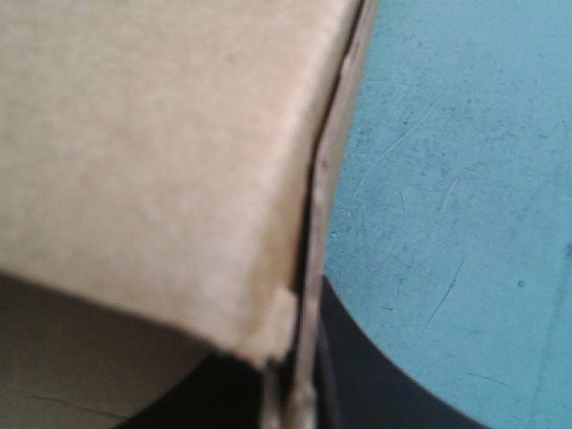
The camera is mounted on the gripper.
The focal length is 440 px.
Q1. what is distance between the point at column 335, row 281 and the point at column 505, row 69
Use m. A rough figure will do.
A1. 0.20 metres

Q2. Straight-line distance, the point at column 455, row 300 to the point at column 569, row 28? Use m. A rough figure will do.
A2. 0.24 metres

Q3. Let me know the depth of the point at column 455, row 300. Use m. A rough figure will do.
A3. 0.24 metres

